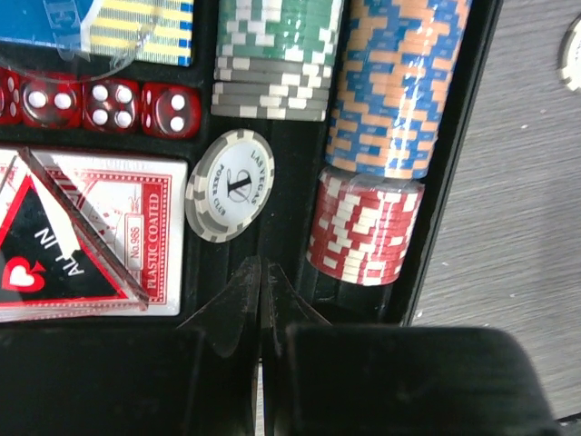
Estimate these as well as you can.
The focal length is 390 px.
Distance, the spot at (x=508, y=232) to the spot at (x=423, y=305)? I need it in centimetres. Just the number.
6.2

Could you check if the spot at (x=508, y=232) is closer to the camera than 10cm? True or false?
False.

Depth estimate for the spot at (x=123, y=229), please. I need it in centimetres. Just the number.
14.2

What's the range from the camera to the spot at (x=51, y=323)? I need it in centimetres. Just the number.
14.7

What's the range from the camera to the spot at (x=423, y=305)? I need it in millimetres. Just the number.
229

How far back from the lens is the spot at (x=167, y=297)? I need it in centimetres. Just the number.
15.7

